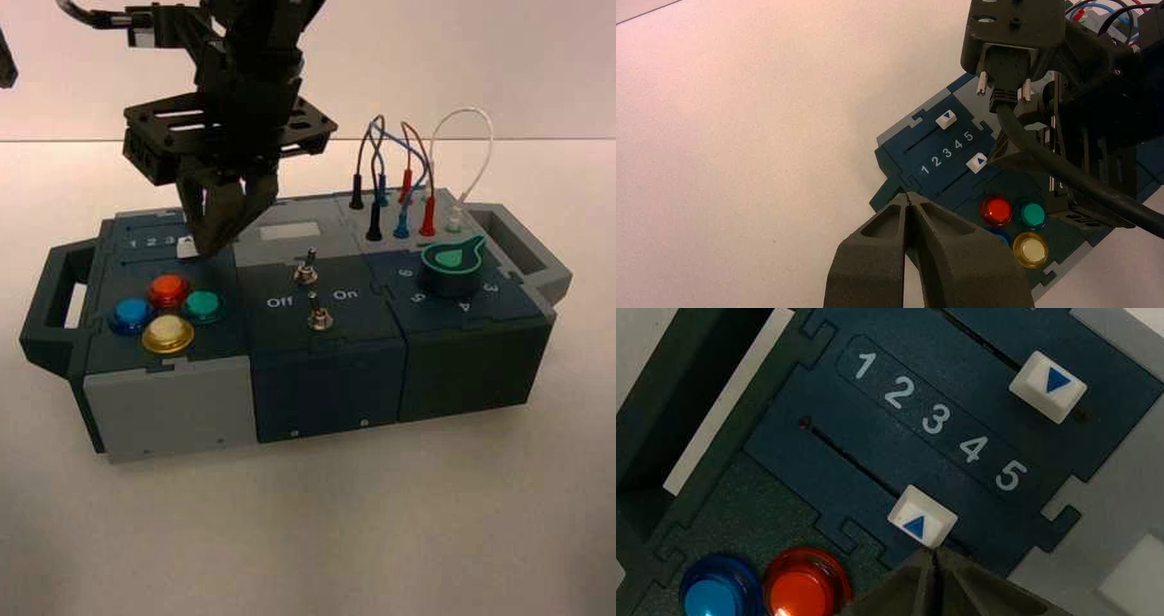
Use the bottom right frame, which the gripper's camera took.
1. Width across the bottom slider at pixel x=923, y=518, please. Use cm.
~1.4 cm
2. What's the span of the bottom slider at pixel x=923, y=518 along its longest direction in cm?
~1.9 cm
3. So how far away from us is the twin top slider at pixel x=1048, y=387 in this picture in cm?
~12.7 cm
